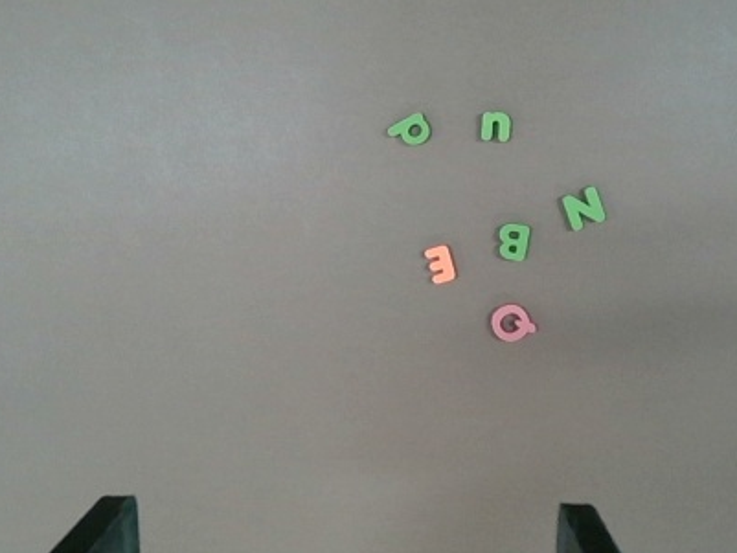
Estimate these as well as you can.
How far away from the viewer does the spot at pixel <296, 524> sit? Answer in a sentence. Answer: From the lens, the spot at pixel <296, 524> is about 673mm away.
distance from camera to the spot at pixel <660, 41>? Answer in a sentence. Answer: From the lens, the spot at pixel <660, 41> is about 586mm away.
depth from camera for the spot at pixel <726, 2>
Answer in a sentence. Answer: Relative to the camera, the spot at pixel <726, 2> sits at a depth of 579mm.
